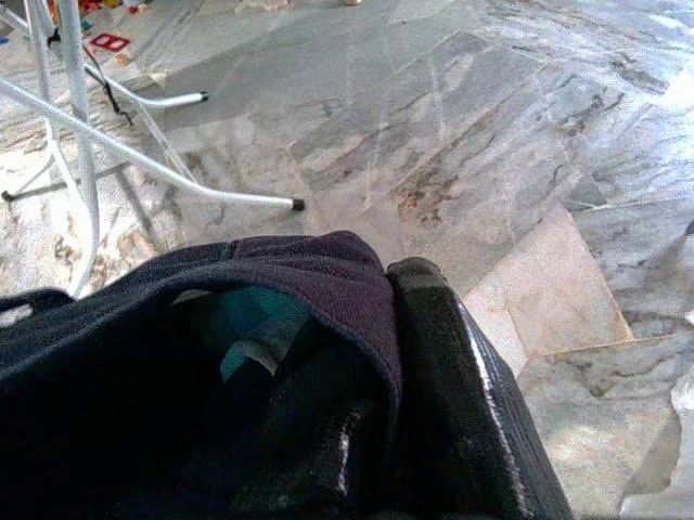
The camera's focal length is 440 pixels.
Operator: So how far is the surface at (x=405, y=53) from the surface at (x=215, y=228), in centimeters?
Robot: 80.4 centimeters
Operator: So how far is the surface at (x=563, y=83) from the surface at (x=566, y=171), in centimeters?
Robot: 34.0 centimeters
Operator: So how far is the surface at (x=506, y=75) from the surface at (x=627, y=191), in centimeters?
Robot: 48.4 centimeters
Operator: In terms of distance to the camera, which is greater: the surface at (x=638, y=291) or the surface at (x=215, y=228)?
Robot: The surface at (x=215, y=228)
Operator: Say which is more distant from the camera: the surface at (x=566, y=171) or the surface at (x=563, y=83).
Robot: The surface at (x=563, y=83)
Operator: Figure out whether the surface at (x=627, y=191) or the surface at (x=506, y=75) is nearer the camera.
Robot: The surface at (x=627, y=191)
